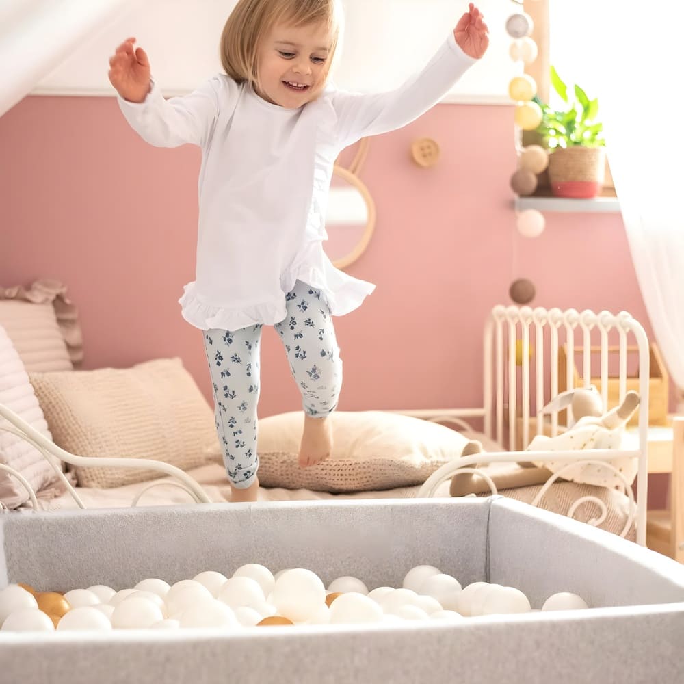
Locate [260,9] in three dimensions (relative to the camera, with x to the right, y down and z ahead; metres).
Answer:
(-0.12, -0.48, 1.34)

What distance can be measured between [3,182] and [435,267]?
137 cm

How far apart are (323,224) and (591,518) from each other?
959mm

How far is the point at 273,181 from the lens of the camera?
1444 mm

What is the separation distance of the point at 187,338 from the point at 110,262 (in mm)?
332

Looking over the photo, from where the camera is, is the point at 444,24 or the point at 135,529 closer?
the point at 135,529

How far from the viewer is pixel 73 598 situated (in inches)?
50.0

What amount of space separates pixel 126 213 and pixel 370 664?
2.23 meters

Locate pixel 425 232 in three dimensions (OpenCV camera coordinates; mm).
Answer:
(271, -353, 2998)

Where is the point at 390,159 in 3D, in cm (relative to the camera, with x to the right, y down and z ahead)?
(15, -59, 296)

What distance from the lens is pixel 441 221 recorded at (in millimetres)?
3004

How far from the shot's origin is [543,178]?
304 centimetres

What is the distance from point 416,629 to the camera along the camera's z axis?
34.6 inches

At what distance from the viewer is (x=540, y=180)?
3.04 metres

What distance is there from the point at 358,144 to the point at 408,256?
388 mm

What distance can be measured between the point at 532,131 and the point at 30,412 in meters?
1.82

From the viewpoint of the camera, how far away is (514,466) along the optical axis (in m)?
2.28

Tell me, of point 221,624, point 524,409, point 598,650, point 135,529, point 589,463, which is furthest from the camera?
point 524,409

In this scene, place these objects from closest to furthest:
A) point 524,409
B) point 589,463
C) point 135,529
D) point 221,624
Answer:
point 221,624, point 135,529, point 589,463, point 524,409

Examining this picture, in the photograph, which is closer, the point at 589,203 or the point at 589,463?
the point at 589,463

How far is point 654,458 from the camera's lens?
95.8 inches

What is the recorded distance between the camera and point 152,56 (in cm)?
284

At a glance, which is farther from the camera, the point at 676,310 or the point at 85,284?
the point at 85,284
